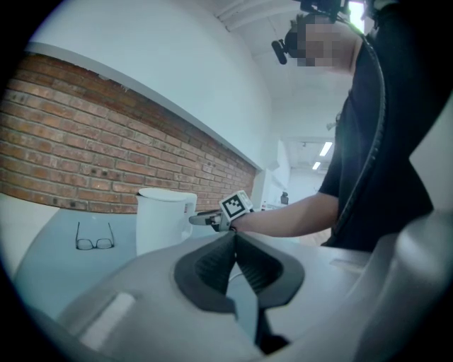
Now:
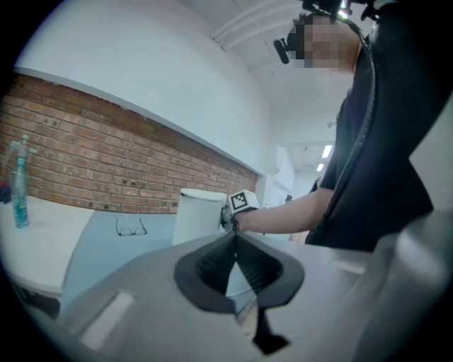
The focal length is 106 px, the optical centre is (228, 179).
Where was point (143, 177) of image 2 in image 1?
[117, 166]
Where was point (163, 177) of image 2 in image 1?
[144, 165]
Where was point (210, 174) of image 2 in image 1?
[204, 166]
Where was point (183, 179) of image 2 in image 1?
[170, 169]
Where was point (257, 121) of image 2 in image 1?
[259, 111]
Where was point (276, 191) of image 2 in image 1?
[273, 187]
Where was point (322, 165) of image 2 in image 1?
[318, 163]
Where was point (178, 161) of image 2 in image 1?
[165, 146]
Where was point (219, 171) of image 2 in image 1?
[214, 162]
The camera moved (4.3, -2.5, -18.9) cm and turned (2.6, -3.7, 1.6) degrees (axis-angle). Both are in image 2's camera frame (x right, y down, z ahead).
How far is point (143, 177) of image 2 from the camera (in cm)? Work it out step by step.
Same point in image 1: (117, 166)
Lens distortion: too large to triangulate
Depth by eye ≈ 63.7 cm
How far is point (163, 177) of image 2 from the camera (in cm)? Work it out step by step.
Same point in image 1: (144, 165)
Lens distortion: too large to triangulate
Depth by eye ≈ 75.7 cm
